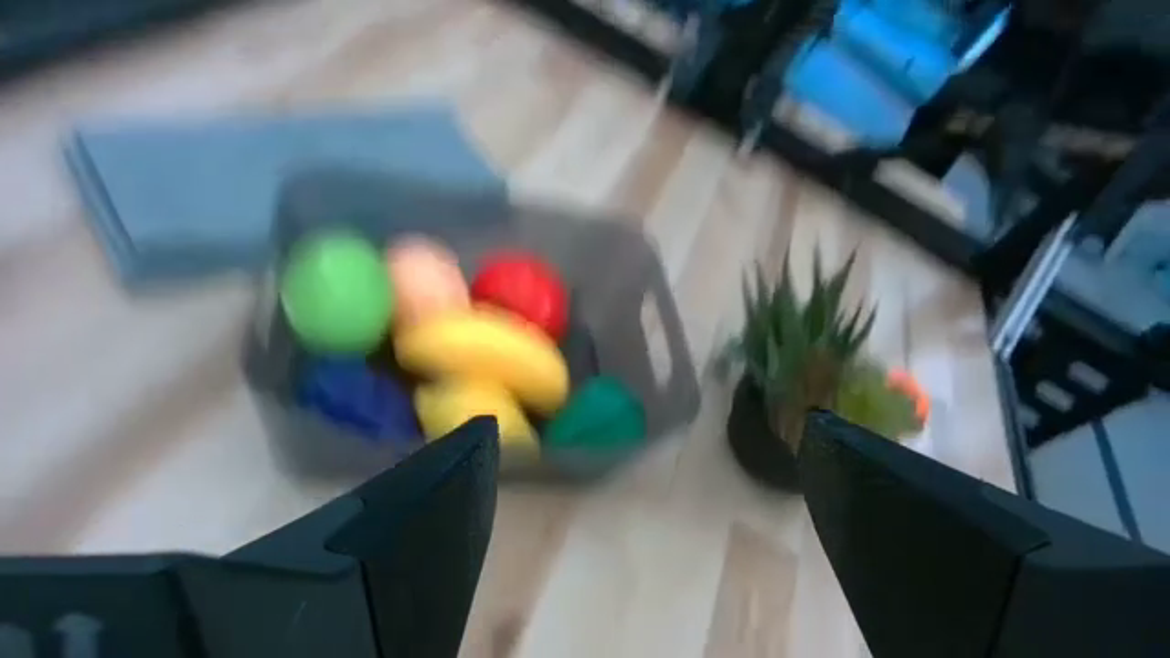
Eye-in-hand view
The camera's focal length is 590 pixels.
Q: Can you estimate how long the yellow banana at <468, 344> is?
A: 8.4cm
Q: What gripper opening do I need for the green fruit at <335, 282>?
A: 4.6cm
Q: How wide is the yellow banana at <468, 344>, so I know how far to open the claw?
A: 3.6cm
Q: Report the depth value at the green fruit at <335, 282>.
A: 24.9cm
